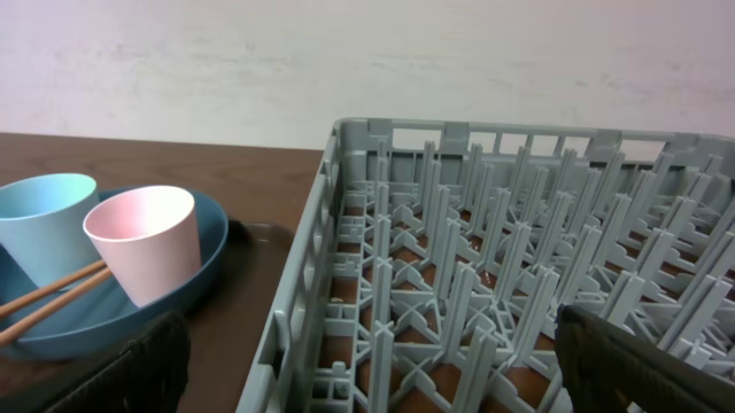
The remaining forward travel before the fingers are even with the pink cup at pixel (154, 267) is 15.5 centimeters.
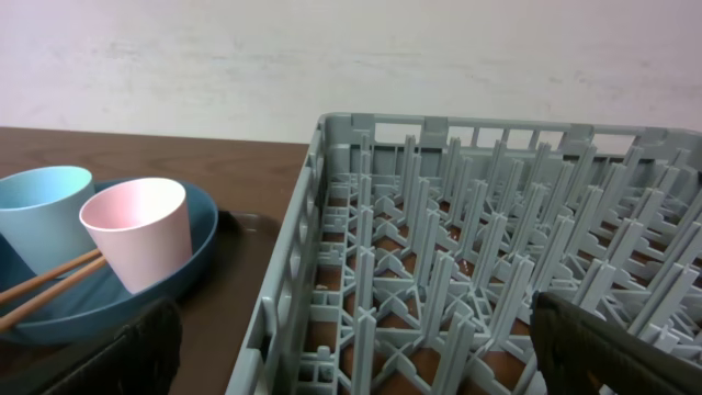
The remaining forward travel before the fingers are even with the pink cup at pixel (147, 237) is 15.2 centimeters.
